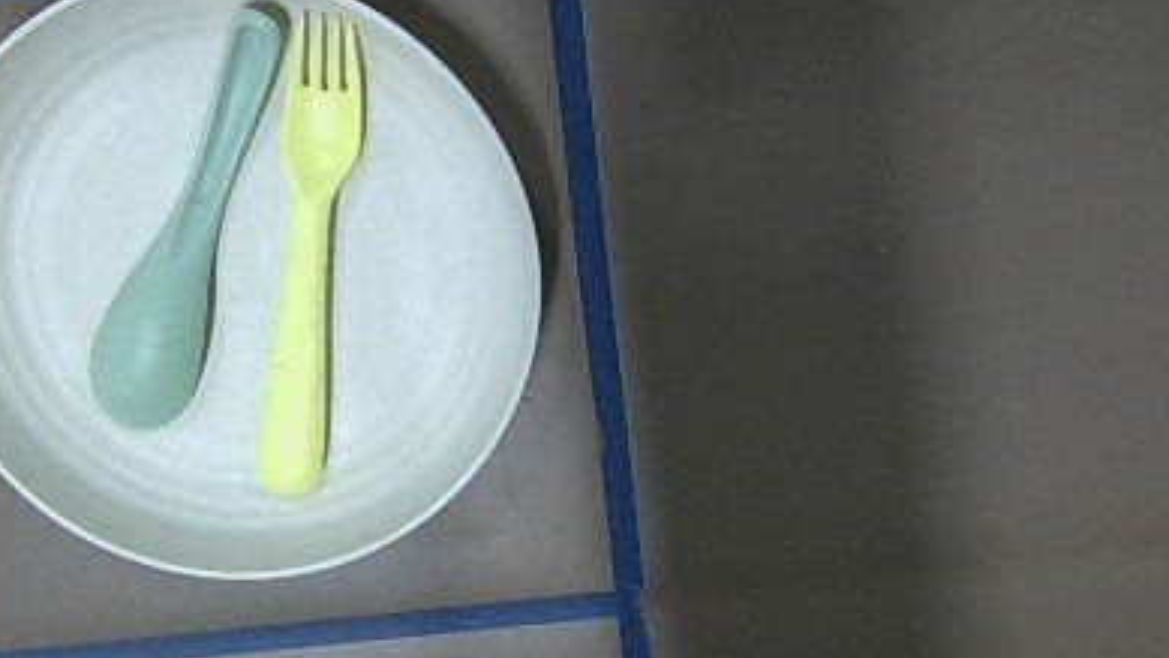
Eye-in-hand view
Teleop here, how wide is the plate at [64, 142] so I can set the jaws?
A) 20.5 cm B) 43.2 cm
A

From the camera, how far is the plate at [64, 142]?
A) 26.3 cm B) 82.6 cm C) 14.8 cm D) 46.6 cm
D

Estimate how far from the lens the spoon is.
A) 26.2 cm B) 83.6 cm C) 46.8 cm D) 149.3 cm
C

